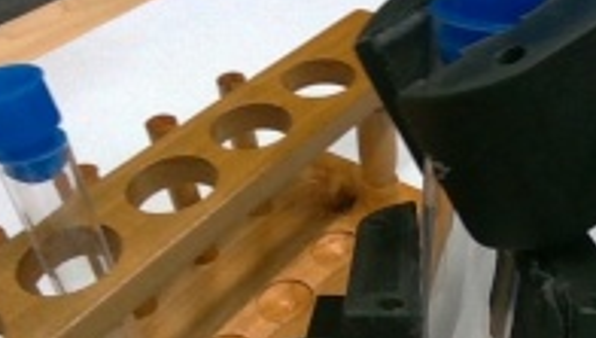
Q: Is the tube seen at <457, 330> or the spot at <196, 275> the nearer one?
A: the tube seen at <457, 330>
Q: Work out how far the spot at <220, 71> is from the camera's viewpoint.
A: about 38.8 centimetres
Q: Does the camera see the spot at <153, 318> at a greater distance than the spot at <308, 117>? Yes or no?
A: yes
Q: How far into the scene is the spot at <104, 269>, counting from the camera?
A: about 15.6 centimetres
Q: So how far away from us is the spot at <205, 95> in this picture?
A: about 36.9 centimetres
Q: From the viewpoint of this shot, is the spot at <193, 190> under 45 centimetres away? Yes or no?
A: yes
Q: I'm wondering how far the tube seen at <457, 330> is from the spot at <104, 269>.
A: about 9.7 centimetres
